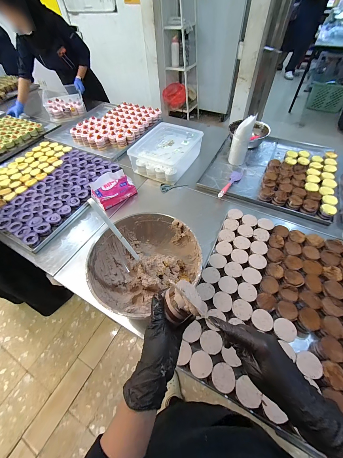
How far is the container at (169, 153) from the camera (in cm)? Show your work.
Endpoints: (128, 148), (192, 164)
Real span: about 37.0 cm
Span in pixels = sqrt((192 - 128)^2 + (164 - 148)^2) = 66 px
Focal length: about 190 px
Distance from the camera = focal length * real span / span in pixels = 190 * 37.0 / 66 = 106.5 cm
